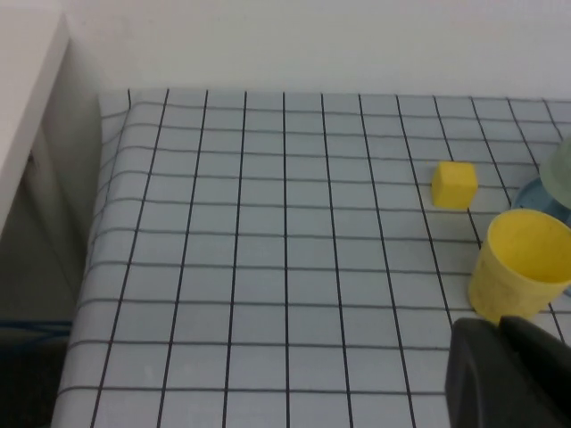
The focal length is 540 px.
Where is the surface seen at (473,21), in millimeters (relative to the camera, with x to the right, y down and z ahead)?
(226, -241, 667)

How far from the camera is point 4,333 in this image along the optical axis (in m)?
1.206

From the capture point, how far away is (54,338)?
4.068 ft

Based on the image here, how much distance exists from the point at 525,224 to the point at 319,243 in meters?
0.194

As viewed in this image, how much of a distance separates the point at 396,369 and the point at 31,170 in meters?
0.520

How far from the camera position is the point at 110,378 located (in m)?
0.447

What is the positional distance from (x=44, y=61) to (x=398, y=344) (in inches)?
18.09

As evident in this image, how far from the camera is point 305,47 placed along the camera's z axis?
2.247 ft

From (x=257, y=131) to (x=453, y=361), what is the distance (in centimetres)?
58.1

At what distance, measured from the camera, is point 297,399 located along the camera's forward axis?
445mm

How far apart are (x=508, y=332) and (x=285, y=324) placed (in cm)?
39.4

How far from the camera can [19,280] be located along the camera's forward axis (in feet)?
3.409

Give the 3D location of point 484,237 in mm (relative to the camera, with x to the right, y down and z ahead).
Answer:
(208, 19, 576)

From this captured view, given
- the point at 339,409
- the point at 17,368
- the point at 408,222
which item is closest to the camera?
the point at 339,409

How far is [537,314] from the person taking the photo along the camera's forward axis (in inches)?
20.33

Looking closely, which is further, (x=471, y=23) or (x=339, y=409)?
(x=471, y=23)

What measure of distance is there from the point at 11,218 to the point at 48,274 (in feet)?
0.542

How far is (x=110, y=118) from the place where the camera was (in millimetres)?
710

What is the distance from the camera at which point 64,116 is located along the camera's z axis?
2.463 feet

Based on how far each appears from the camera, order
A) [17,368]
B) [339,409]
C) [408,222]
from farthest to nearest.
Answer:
[17,368] → [408,222] → [339,409]

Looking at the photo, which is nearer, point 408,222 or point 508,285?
point 508,285

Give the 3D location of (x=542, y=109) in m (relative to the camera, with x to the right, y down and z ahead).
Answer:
(0.344, -0.150, 0.741)

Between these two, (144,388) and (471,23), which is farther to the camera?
(471,23)
